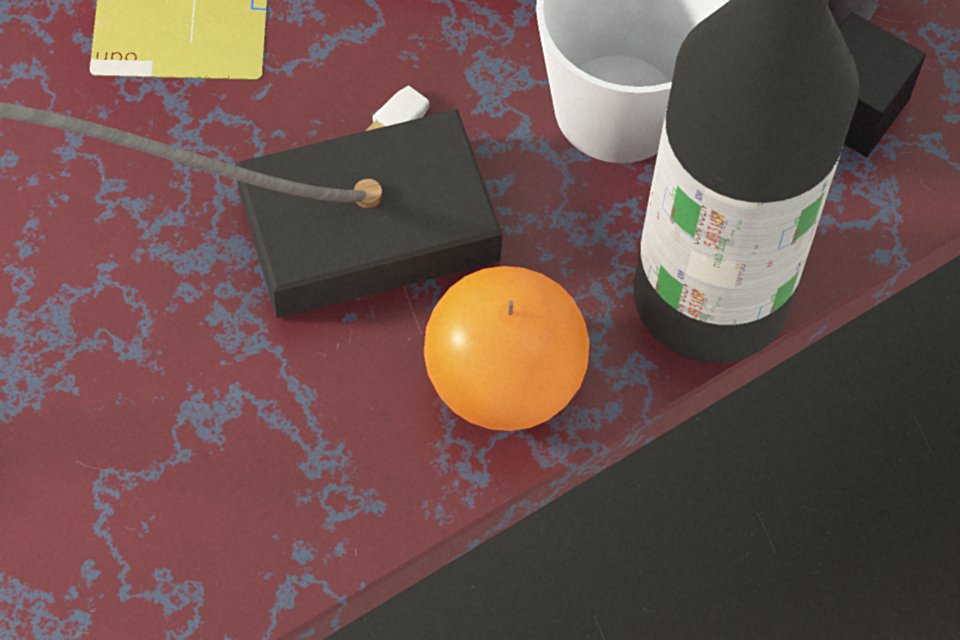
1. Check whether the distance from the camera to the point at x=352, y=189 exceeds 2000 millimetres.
no
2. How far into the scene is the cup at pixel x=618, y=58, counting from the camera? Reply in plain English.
1162 millimetres.
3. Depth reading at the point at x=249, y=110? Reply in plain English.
Around 1146 millimetres.
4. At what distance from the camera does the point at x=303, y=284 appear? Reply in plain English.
Somewhere near 1069 millimetres.
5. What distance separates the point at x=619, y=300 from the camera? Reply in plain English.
1103 millimetres from the camera.
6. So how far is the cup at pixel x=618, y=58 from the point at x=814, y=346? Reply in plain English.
About 1024 millimetres apart.
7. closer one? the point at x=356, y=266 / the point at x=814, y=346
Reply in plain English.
The closer one is the point at x=356, y=266.
